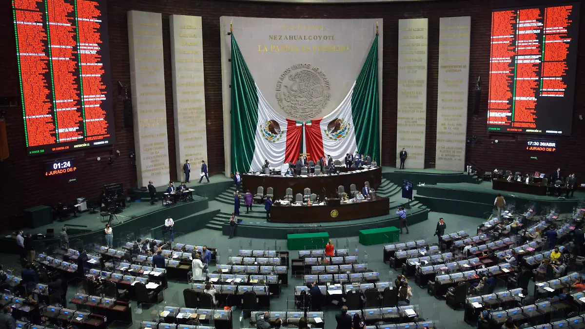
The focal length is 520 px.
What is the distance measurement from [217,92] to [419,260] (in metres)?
15.5

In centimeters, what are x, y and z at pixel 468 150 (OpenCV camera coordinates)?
(991, -80, 2938)

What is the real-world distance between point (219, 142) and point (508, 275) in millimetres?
17201

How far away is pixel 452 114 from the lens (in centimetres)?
2933

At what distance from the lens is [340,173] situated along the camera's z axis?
26.0 metres

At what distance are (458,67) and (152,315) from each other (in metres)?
21.5

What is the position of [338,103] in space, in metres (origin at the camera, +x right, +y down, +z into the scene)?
(2.64, -3.55, 30.12)

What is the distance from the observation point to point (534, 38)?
26.3 m

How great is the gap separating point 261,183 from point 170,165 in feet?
17.3

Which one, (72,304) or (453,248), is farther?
(453,248)

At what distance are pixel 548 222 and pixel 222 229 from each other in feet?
45.9

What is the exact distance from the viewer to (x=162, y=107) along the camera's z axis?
1048 inches

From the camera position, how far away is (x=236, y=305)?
15836 millimetres

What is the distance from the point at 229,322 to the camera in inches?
557

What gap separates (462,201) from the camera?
26.0 metres

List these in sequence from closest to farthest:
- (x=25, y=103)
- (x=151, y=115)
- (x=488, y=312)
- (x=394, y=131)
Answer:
(x=488, y=312) → (x=25, y=103) → (x=151, y=115) → (x=394, y=131)

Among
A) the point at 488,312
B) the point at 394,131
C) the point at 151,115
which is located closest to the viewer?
the point at 488,312

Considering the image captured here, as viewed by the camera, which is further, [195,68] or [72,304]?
[195,68]

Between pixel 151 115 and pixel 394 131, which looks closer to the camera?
pixel 151 115

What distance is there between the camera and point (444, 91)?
29422 millimetres

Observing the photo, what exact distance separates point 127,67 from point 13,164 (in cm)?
718

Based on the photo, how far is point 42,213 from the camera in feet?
71.0

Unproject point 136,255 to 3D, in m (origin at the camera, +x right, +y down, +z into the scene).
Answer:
(-5.68, 3.31, 18.92)
